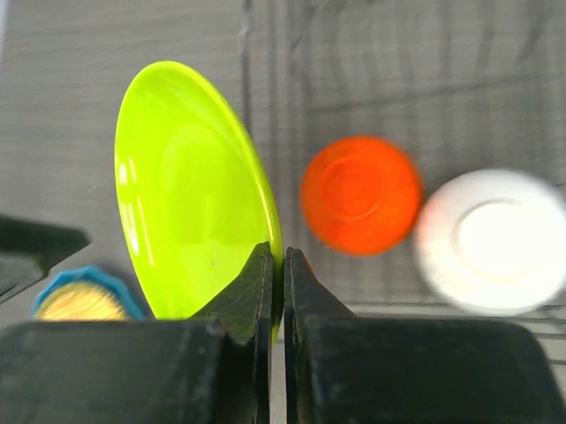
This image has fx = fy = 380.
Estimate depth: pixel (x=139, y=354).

The camera is 3.2 cm from pixel (x=139, y=354).

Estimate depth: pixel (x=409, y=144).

The camera is 36.9 cm from pixel (x=409, y=144).

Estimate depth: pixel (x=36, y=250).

The camera is 26.6 cm from pixel (x=36, y=250).

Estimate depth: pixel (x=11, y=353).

The camera is 3.3 cm from pixel (x=11, y=353).

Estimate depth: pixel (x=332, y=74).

The camera is 40.3 cm from pixel (x=332, y=74).

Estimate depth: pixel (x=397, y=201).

The camera is 30.2 cm from pixel (x=397, y=201).

